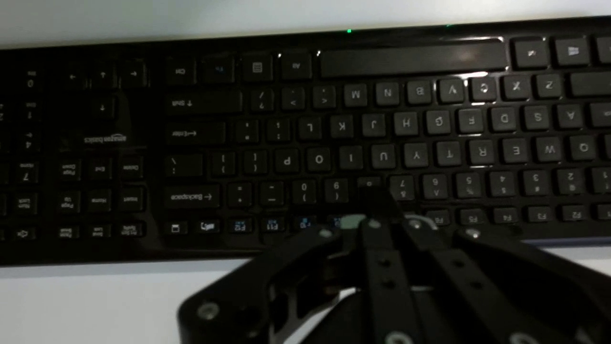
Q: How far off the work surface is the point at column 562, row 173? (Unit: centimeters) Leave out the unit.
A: 2.0
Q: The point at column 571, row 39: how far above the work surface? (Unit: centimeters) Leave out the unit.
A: 1.5
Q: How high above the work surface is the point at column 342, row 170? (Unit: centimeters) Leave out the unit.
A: 1.9
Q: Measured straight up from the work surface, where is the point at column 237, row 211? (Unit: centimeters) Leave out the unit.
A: 1.8
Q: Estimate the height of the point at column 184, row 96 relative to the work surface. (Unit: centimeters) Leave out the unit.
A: 1.7
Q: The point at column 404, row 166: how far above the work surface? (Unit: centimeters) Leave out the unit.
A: 1.9
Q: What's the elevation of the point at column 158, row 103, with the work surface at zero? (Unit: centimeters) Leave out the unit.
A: 1.5
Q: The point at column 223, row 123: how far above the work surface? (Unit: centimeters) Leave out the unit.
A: 1.8
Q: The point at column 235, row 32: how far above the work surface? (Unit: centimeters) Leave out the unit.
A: 0.0
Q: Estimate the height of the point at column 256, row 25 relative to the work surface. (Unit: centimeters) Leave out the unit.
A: 0.0
